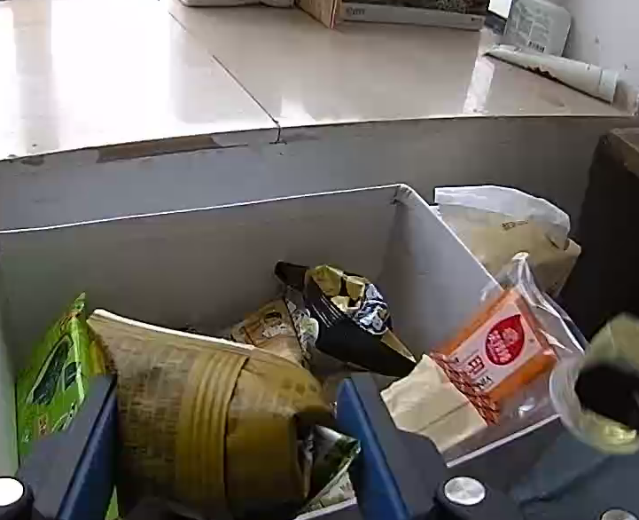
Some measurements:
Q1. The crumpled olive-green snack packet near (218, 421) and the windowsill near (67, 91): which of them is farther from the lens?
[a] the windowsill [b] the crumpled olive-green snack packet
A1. [a] the windowsill

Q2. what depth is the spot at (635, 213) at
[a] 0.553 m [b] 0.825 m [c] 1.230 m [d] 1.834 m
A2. [b] 0.825 m

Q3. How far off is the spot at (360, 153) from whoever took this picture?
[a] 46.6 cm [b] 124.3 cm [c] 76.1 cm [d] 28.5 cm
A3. [a] 46.6 cm

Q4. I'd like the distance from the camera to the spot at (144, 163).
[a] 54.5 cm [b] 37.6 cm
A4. [b] 37.6 cm

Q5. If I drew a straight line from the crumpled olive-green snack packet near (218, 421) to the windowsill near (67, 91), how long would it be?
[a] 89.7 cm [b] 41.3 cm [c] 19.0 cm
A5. [b] 41.3 cm

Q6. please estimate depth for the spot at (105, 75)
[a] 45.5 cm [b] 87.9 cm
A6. [a] 45.5 cm

